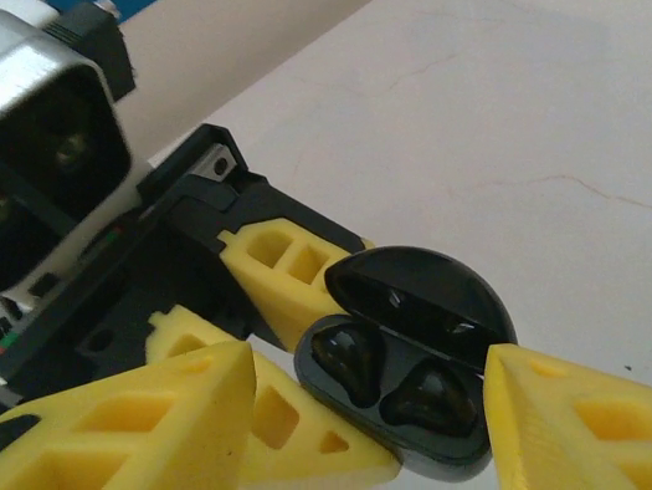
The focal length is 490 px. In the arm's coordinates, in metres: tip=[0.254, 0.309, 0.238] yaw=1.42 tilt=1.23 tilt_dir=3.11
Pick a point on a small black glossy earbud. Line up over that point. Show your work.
Small black glossy earbud: pixel (432, 402)
Going straight down, the gripper lands at: (390, 392)
Offset right in the image ~ 0.009 m
Offset up in the image ~ -0.003 m
Image right, in the arm's axes = (cos(yaw), sin(yaw)) = (cos(1.42), sin(1.42)) = (0.150, 0.989)
Image up, in the arm's axes = (-sin(yaw), cos(yaw)) = (-0.989, 0.150)
Move = offset right * image right + offset up * image up = 0.009 * (0.150, 0.989) + (-0.003) * (-0.989, 0.150) = (0.004, 0.008) m
Target = tip + move = (0.254, 0.309) + (0.004, 0.008) = (0.258, 0.317) m
Length of the move = sqrt(0.004**2 + 0.008**2) = 0.009 m
Lined up before the move (within 0.02 m)? 0.009 < 0.02, so yes
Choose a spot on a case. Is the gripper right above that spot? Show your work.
Case: pixel (396, 365)
Going straight down, the gripper lands at: (390, 392)
Offset right in the image ~ 0.001 m
Offset up in the image ~ 0.006 m
Image right, in the arm's axes = (cos(yaw), sin(yaw)) = (cos(1.42), sin(1.42)) = (0.150, 0.989)
Image up, in the arm's axes = (-sin(yaw), cos(yaw)) = (-0.989, 0.150)
Move = offset right * image right + offset up * image up = 0.001 * (0.150, 0.989) + 0.006 * (-0.989, 0.150) = (-0.006, 0.002) m
Target = tip + move = (0.254, 0.309) + (-0.006, 0.002) = (0.248, 0.311) m
Length of the move = sqrt((-0.006)**2 + 0.002**2) = 0.006 m
Lined up (within 0.02 m)? 0.006 < 0.02, so yes
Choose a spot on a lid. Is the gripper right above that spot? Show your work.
Lid: pixel (416, 291)
Going straight down, the gripper lands at: (390, 392)
Offset right in the image ~ 0.010 m
Offset up in the image ~ 0.016 m
Image right, in the arm's axes = (cos(yaw), sin(yaw)) = (cos(1.42), sin(1.42)) = (0.150, 0.989)
Image up, in the arm's axes = (-sin(yaw), cos(yaw)) = (-0.989, 0.150)
Move = offset right * image right + offset up * image up = 0.010 * (0.150, 0.989) + 0.016 * (-0.989, 0.150) = (-0.014, 0.012) m
Target = tip + move = (0.254, 0.309) + (-0.014, 0.012) = (0.240, 0.321) m
Length of the move = sqrt((-0.014)**2 + 0.012**2) = 0.018 m
Lined up (within 0.02 m)? 0.018 < 0.02, so yes
